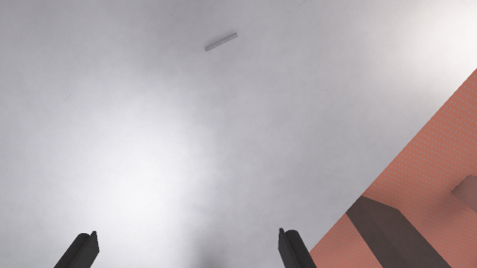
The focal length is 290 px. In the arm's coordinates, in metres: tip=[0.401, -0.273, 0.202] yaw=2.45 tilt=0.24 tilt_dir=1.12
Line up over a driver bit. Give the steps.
Driver bit: pixel (221, 41)
Where the gripper would land: (186, 93)
Gap right in the image ≈ 0.033 m
Gap up in the image ≈ 0.046 m
Image right, in the arm's axes = (cos(yaw), sin(yaw)) = (cos(2.45), sin(2.45)) = (-0.770, 0.638)
Image up, in the arm's axes = (-sin(yaw), cos(yaw)) = (-0.638, -0.770)
Move = gap right × image right + gap up × image up = 0.033 × (-0.770, 0.638) + 0.046 × (-0.638, -0.770) = (-0.055, -0.014) m
New position = tip + move = (0.401, -0.273) + (-0.055, -0.014) = (0.346, -0.287) m
Distance to move = √((-0.055)² + (-0.014)²) = 0.057 m
Lined up before the move (within 0.02 m)? 0.057 ≥ 0.02, so no
